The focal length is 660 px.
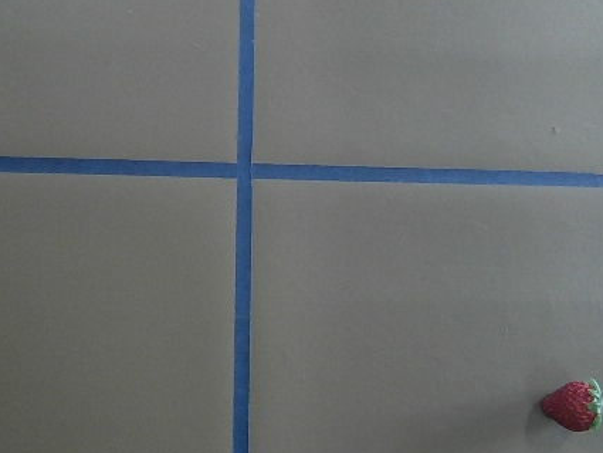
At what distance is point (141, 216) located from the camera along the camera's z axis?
421 mm

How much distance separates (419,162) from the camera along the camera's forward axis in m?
0.436

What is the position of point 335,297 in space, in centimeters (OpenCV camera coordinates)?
(2.2, 4.6, 42.3)

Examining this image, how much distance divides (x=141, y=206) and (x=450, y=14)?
24.0cm

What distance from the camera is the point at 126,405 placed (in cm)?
40.7

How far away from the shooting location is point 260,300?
420mm

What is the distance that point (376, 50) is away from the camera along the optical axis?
44.3 cm

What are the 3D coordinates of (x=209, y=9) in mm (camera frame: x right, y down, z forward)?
(-59, -140, 438)

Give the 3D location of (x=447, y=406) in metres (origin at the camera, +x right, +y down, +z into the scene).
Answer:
(0.095, 0.117, 0.420)

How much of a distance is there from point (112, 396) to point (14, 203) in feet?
0.442

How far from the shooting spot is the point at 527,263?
0.434m

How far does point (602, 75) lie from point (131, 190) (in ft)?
1.060

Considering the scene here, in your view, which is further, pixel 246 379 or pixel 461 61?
pixel 461 61

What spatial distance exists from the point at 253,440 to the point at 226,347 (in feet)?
0.202

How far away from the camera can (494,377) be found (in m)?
0.424

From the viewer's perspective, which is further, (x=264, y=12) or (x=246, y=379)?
(x=264, y=12)

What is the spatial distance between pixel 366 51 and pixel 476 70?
0.074 m

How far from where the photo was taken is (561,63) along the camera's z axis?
0.450 metres

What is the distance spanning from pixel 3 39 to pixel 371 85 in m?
0.235

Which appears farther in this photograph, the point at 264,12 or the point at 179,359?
the point at 264,12

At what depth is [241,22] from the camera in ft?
1.439
